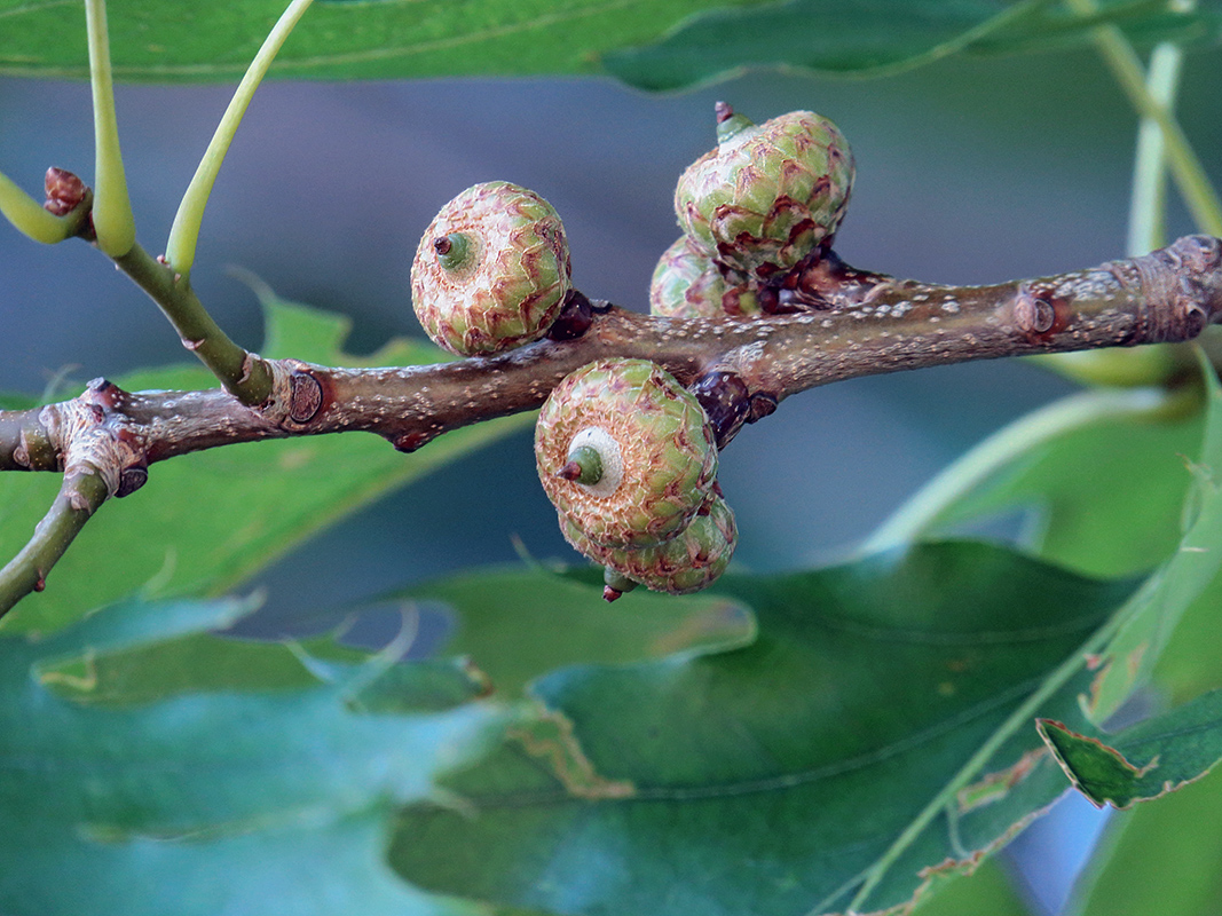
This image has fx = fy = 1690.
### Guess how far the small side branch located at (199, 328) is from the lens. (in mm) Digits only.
117

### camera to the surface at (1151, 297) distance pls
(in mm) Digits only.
133

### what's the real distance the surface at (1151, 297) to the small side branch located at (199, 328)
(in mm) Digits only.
73

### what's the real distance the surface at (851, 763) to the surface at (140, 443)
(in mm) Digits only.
84

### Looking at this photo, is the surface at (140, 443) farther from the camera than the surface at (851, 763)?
No

